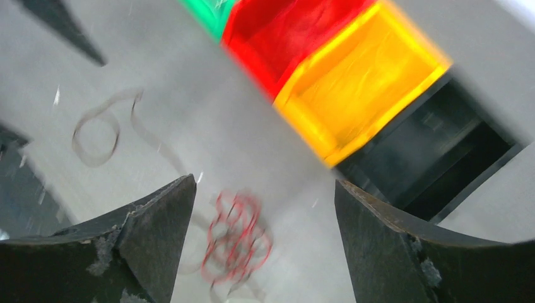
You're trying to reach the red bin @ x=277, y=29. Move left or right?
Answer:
right
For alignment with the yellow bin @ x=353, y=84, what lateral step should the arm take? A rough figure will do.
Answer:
right 0.13 m
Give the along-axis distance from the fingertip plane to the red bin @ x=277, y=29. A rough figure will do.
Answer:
~0.32 m
